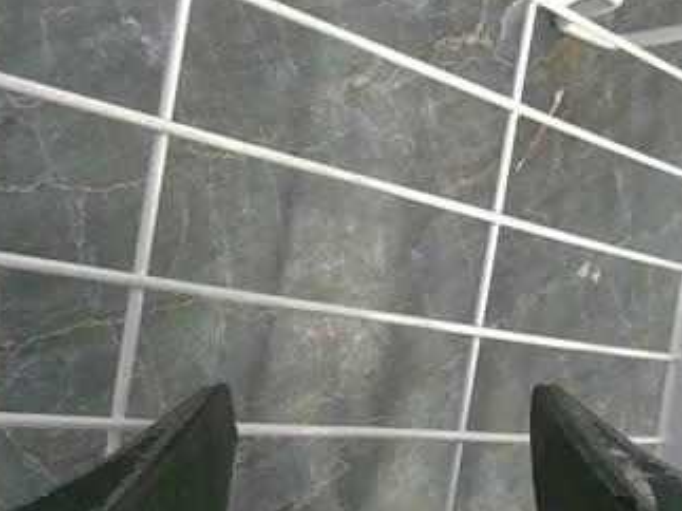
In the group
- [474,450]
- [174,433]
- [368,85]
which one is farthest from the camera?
[474,450]

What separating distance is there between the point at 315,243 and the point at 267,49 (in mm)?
50

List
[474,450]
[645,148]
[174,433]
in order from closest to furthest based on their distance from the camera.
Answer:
[174,433], [474,450], [645,148]

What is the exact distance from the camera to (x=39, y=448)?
181 millimetres

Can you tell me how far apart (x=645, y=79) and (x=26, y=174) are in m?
0.21

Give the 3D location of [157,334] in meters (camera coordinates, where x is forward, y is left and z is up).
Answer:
(0.195, 0.043, -0.019)

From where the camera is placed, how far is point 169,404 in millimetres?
198

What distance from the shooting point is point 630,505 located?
0.09 meters

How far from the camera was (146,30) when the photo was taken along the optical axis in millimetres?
187

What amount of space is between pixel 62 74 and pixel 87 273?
0.04 m

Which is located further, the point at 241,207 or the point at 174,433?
the point at 241,207

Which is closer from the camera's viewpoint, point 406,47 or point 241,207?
point 241,207

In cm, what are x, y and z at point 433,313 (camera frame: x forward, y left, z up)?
(24.4, -2.8, -1.7)

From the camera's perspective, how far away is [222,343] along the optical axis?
0.671 feet

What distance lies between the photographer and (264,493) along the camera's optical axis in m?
0.21

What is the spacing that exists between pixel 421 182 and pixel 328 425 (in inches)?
2.89

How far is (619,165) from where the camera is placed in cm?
28.9

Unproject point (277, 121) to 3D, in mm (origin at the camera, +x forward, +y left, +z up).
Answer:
(208, 15, 33)

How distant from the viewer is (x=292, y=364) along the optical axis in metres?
0.22

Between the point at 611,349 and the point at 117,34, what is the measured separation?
191mm

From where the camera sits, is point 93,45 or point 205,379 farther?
point 205,379

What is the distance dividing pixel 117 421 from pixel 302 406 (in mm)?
52

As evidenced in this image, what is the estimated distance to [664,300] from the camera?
1.025ft
